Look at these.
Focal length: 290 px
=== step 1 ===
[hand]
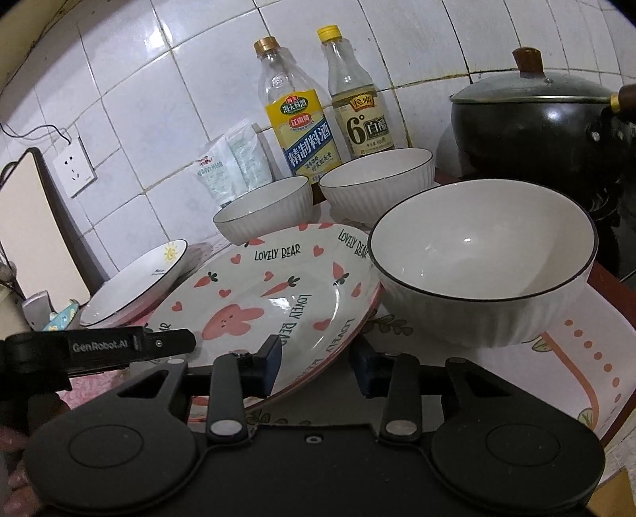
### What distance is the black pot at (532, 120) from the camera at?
Somewhere near 7.3 in.

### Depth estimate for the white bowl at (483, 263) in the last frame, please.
It's 6.4 in away.

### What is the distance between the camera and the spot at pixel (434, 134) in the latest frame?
I'd say 16.3 in.

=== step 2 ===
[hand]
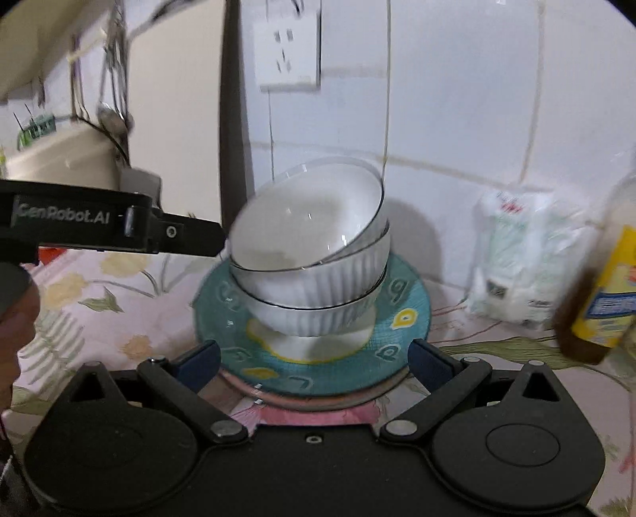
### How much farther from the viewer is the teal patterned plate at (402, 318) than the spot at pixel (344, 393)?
My estimate is 2.4 in.

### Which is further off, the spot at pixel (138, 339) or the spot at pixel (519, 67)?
The spot at pixel (138, 339) is the farther one.

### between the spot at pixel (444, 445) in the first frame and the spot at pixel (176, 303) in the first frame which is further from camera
It would be the spot at pixel (176, 303) in the first frame.

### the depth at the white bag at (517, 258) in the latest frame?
The camera is 8.8 in from the white bag at (517, 258) in the latest frame.

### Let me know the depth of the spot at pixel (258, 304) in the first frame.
Somewhere near 8.3 in.

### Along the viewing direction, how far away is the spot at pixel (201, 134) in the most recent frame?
Depth: 13.5 in.

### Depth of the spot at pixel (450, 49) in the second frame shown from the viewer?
7.5 in, roughly.

